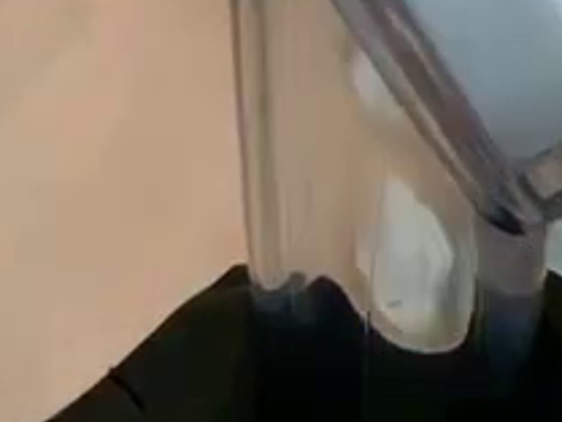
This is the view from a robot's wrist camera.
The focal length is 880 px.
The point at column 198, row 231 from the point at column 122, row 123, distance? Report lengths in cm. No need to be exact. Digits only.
7

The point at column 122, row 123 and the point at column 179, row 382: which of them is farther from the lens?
point at column 122, row 123

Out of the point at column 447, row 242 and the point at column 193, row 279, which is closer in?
point at column 447, row 242

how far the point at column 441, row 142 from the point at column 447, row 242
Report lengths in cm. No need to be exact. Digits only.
1

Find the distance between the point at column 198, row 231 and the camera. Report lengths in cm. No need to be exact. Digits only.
41

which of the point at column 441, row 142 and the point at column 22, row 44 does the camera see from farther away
point at column 22, row 44

